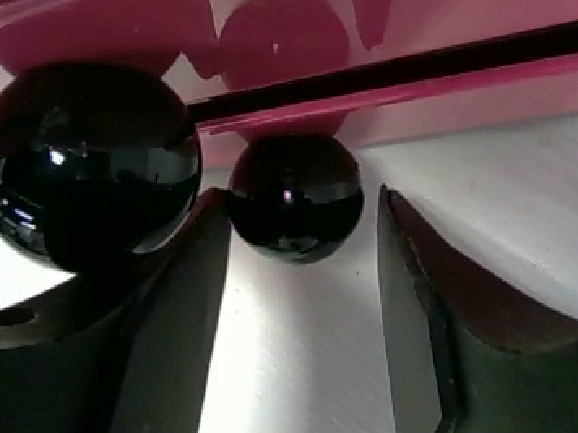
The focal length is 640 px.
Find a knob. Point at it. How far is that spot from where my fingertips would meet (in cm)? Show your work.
Where the fingertips would meet: pixel (303, 205), depth ≈ 14.9 cm
Knob: pixel (86, 150), depth ≈ 7.8 cm
Ahead = object depth − fingertip depth = 7.8 − 14.9 = -7.1 cm
Right of the fingertips ≈ -2.3 cm
Down from the fingertips ≈ -1.5 cm
Total distance = √(ahead² + right² + down²) = √((-7.1)² + (-2.3)² + (-1.5)²) = 7.6 cm
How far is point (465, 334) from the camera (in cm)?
6.8
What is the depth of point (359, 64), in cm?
8.9
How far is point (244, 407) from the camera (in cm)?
18.0
